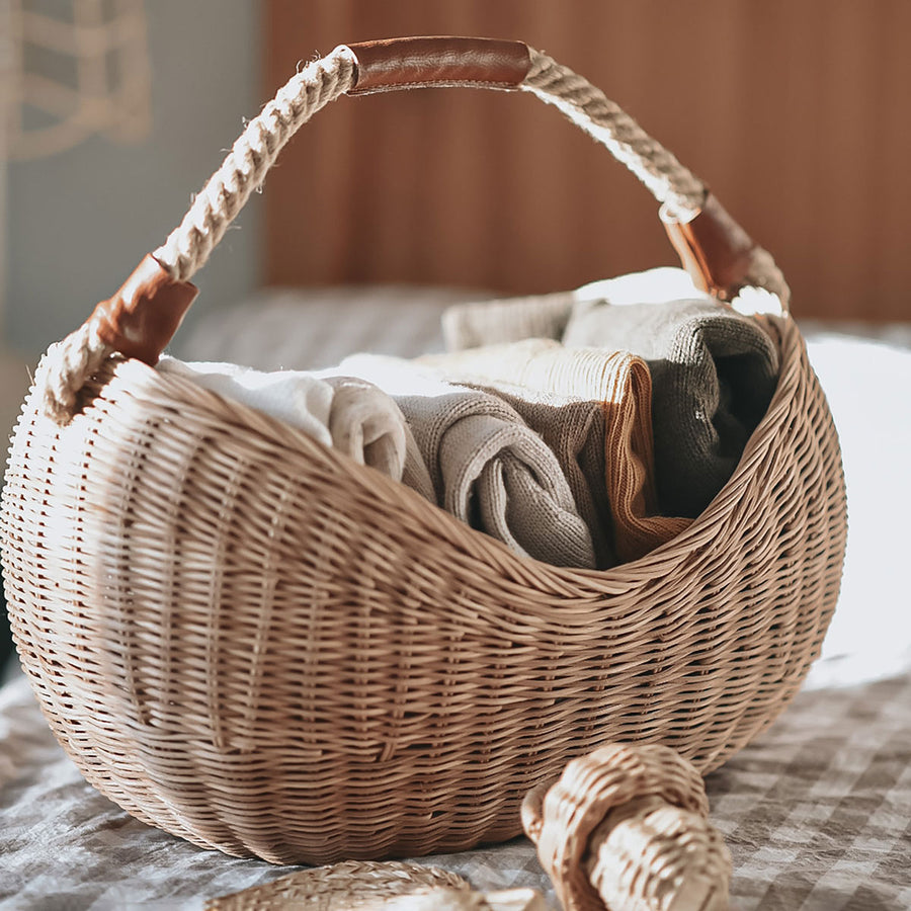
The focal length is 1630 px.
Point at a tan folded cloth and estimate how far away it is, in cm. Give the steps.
Pixel: (583, 428)
Opposite edges: (510, 343), (674, 533)
Size in the image = √((674 - 510)² + (533 - 343)²) = 251 px
Physical size ≈ 13.6 cm
Depth = focal length × physical size / size in the image = 1630 × 13.6 / 251 = 88.3 cm
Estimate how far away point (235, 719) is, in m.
0.775
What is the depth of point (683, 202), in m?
0.967
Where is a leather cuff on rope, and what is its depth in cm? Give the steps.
Pixel: (116, 333)
Opposite edges: (46, 396), (187, 282)
Size in the image = √((187 - 46)² + (396 - 282)²) = 181 px
Physical size ≈ 8.8 cm
Depth = focal length × physical size / size in the image = 1630 × 8.8 / 181 = 79.2 cm
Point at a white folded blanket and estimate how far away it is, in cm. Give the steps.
Pixel: (322, 412)
Opposite edges: (162, 357), (425, 469)
Size in the image = √((425 - 162)² + (469 - 357)²) = 286 px
Physical size ≈ 13.9 cm
Depth = focal length × physical size / size in the image = 1630 × 13.9 / 286 = 79.2 cm
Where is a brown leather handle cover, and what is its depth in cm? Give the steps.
Pixel: (439, 64)
Opposite edges: (358, 66), (530, 60)
Size in the image = √((530 - 358)² + (66 - 60)²) = 172 px
Physical size ≈ 9.1 cm
Depth = focal length × physical size / size in the image = 1630 × 9.1 / 172 = 86.2 cm
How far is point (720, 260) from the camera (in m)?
0.984
